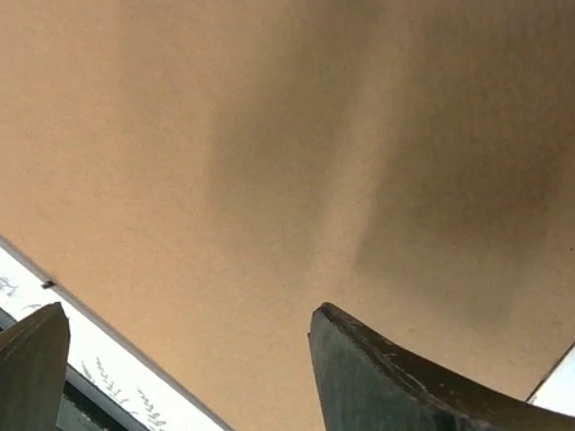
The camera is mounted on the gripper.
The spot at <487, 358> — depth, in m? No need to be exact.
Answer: 0.19 m.
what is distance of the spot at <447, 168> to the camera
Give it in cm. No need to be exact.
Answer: Roughly 17 cm.
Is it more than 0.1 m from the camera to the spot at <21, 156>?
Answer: yes
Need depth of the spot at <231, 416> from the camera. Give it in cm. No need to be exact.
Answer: Roughly 27 cm.
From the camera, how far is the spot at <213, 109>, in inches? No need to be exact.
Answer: Maybe 8 in.
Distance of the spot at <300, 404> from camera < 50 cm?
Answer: yes
